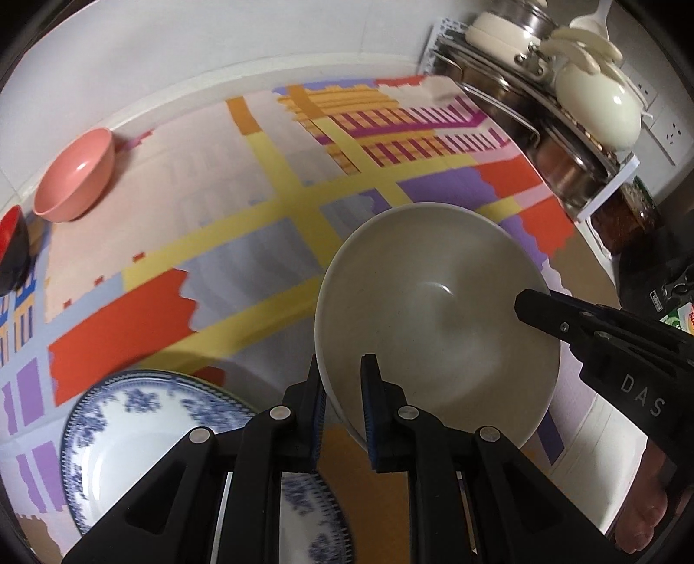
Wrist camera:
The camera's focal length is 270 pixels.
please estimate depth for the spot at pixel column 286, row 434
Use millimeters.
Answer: Close to 70 millimeters.
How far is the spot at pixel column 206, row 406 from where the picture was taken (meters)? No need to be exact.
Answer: Depth: 0.12 meters.
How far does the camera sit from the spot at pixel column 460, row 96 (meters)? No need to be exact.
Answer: Maybe 0.31 meters.
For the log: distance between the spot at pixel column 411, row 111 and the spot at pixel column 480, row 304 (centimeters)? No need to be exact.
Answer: 33 centimeters
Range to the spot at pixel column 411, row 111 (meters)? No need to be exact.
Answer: Close to 0.32 meters.
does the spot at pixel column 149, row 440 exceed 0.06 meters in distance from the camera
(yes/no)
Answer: Yes.
